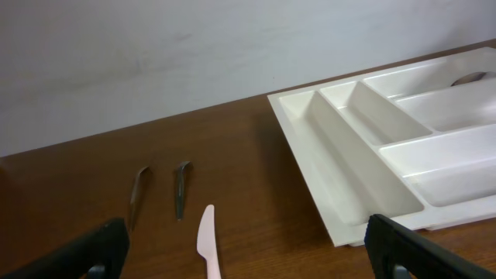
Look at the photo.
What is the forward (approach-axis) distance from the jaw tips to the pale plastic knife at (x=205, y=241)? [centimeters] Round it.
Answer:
14 centimeters
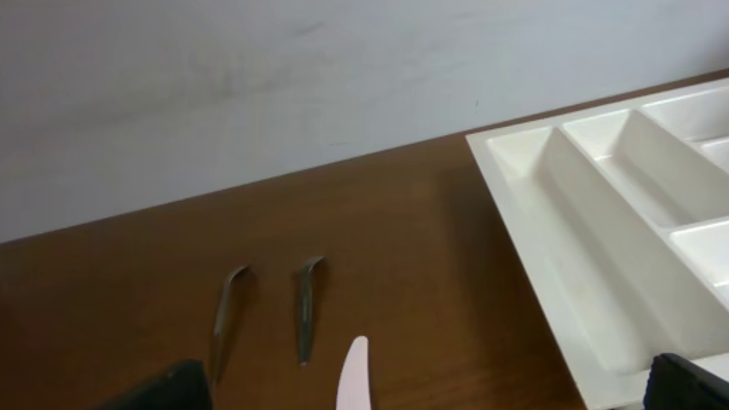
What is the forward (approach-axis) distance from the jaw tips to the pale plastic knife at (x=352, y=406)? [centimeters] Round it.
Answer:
14 centimeters
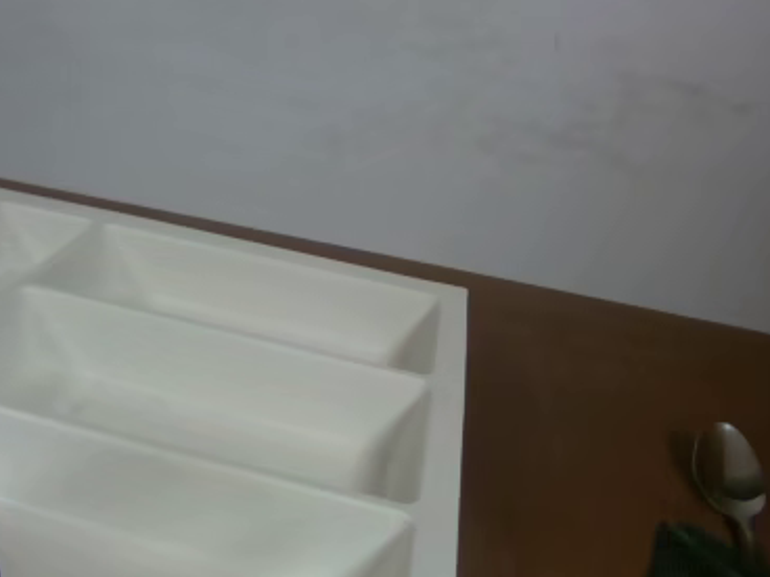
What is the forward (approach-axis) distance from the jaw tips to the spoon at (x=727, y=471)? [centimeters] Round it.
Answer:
24 centimeters
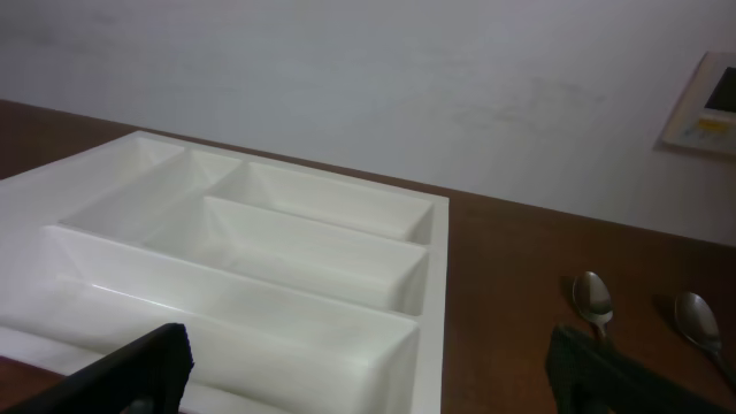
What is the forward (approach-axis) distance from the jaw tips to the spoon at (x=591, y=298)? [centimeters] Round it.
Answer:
24 centimeters
